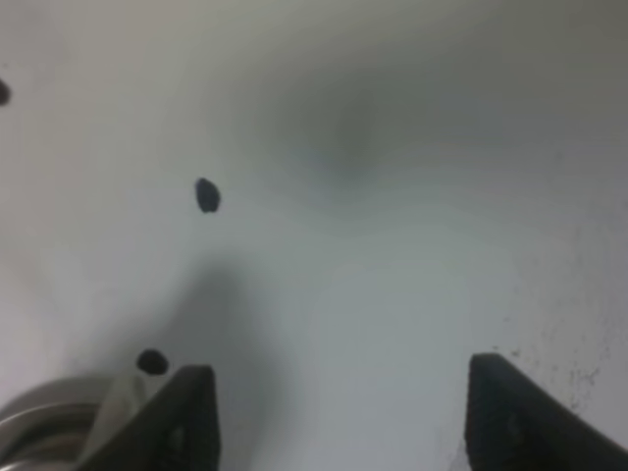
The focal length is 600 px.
The straight-line distance between pixel (x=229, y=325) and the teapot at (x=44, y=432) is 7.0 cm.
From the lens, pixel (x=287, y=396) is about 22.1 cm away.
The teapot at (x=44, y=432) is at a depth of 20.4 cm.
A straight line from pixel (x=542, y=222) to pixel (x=287, y=396) would be 11.5 cm long.
The camera is separated from pixel (x=255, y=113) by 20.3 cm.
The camera sees pixel (x=229, y=325) at a depth of 21.3 cm.
The z-distance from the camera to pixel (x=197, y=309) is 21.0 cm.
